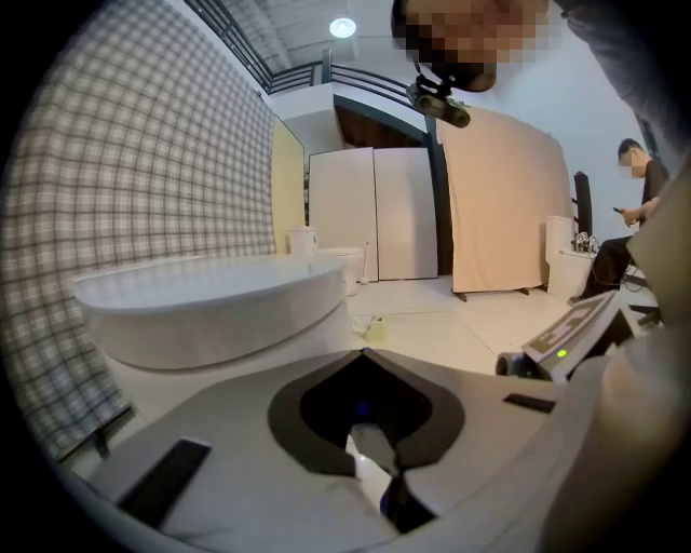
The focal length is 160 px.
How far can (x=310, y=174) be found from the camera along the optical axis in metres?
1.894

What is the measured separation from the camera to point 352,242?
6.280 feet

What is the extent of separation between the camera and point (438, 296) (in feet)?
4.333

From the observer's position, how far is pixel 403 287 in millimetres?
1654

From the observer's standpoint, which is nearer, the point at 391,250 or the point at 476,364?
the point at 476,364

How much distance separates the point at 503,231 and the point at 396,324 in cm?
125.3

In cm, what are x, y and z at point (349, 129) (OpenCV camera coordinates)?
(-11.7, -258.7, 239.4)

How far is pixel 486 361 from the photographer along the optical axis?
51.9cm

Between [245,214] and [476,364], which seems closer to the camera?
[476,364]

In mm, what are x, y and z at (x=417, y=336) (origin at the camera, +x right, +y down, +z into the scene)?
(316, 333, 778)

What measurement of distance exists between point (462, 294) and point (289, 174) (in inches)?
78.40

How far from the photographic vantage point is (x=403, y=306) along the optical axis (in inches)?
46.31

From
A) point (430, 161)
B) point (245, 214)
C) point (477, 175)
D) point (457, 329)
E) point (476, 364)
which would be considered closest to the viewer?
point (476, 364)

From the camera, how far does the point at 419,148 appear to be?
5.662 feet

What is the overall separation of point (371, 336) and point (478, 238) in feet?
3.860

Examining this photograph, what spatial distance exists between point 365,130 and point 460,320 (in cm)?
312.7

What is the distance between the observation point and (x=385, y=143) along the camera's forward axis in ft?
8.017

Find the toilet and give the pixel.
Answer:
[205, 304]
